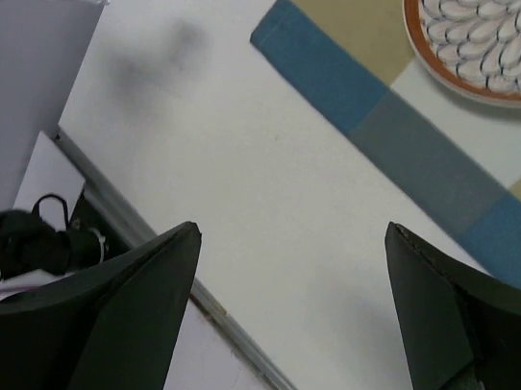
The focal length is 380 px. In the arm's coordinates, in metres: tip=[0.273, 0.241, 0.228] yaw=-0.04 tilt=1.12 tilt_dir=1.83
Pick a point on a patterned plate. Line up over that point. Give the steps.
Patterned plate: at (513, 30)
Where the gripper would land: (423, 240)
Offset right in the picture ≈ 0.080 m
Offset up in the picture ≈ 0.166 m
Picture right, in the arm's axes = (cos(yaw), sin(yaw)) = (cos(-0.04), sin(-0.04)) = (0.999, -0.040)
Picture up, in the arm's axes = (-sin(yaw), cos(yaw)) = (0.040, 0.999)
Move = offset right × picture right + offset up × picture up = 0.080 × (0.999, -0.040) + 0.166 × (0.040, 0.999) = (0.087, 0.163) m
Target = tip + move = (0.273, 0.241) + (0.087, 0.163) = (0.360, 0.404) m
Distance to move = √(0.087² + 0.163²) = 0.185 m
Already lined up (within 0.02 m)? 0.185 ≥ 0.02, so no
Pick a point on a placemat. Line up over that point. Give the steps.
Placemat: at (517, 183)
Where the gripper would land: (423, 240)
Offset right in the picture ≈ 0.075 m
Offset up in the picture ≈ 0.043 m
Picture right, in the arm's axes = (cos(yaw), sin(yaw)) = (cos(-0.04), sin(-0.04)) = (0.999, -0.040)
Picture up, in the arm's axes = (-sin(yaw), cos(yaw)) = (0.040, 0.999)
Move = offset right × picture right + offset up × picture up = 0.075 × (0.999, -0.040) + 0.043 × (0.040, 0.999) = (0.077, 0.040) m
Target = tip + move = (0.273, 0.241) + (0.077, 0.040) = (0.350, 0.281) m
Distance to move = √(0.077² + 0.040²) = 0.087 m
Already lined up (within 0.02 m)? 0.087 ≥ 0.02, so no
